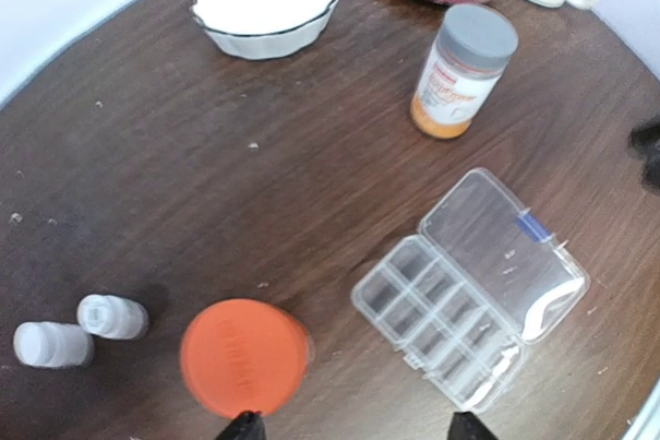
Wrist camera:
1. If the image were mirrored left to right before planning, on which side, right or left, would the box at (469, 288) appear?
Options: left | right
left
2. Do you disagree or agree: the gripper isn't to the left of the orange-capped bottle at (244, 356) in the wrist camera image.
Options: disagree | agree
agree
